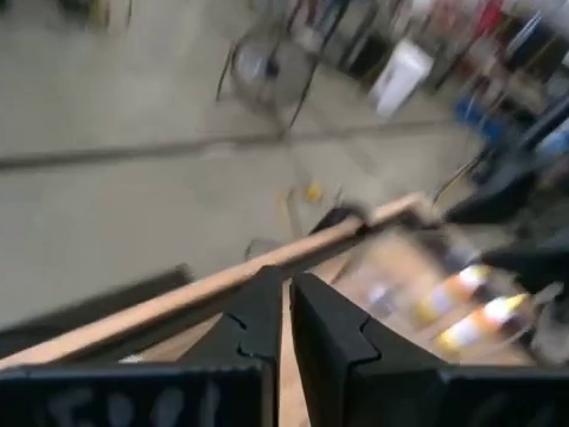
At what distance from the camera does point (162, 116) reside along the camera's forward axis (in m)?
2.13

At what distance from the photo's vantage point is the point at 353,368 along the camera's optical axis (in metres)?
0.06

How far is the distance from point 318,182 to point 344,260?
193.8cm

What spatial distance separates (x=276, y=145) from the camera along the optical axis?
255.8 centimetres

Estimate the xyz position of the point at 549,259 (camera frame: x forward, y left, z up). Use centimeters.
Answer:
(27.0, -17.7, -3.1)

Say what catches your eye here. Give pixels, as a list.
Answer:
- box (429,285)

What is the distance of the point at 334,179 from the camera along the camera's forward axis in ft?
8.56

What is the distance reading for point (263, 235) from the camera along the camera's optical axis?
71.89 inches

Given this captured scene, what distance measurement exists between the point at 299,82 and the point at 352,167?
0.73m

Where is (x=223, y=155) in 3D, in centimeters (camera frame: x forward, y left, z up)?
(214.6, 34.8, 32.2)

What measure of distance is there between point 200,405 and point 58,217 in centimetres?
151.4

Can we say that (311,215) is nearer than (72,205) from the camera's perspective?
No

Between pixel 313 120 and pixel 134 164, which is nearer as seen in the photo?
pixel 134 164

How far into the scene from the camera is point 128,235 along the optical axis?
142.0 cm

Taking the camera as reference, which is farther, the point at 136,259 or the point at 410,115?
the point at 410,115

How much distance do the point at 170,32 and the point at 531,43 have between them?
3.23 m

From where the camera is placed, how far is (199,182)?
1.87m

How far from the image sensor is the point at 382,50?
4190 mm
